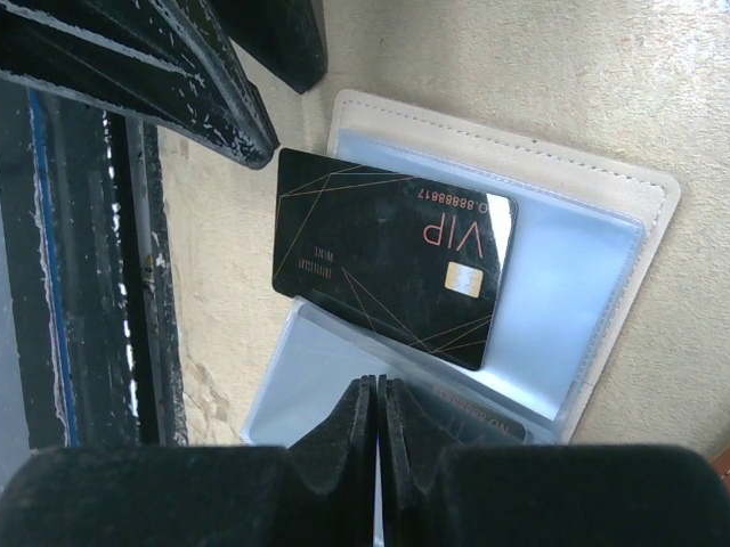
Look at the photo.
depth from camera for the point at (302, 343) 7 in.
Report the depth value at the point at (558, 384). 5 in.
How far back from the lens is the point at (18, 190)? 11 in.
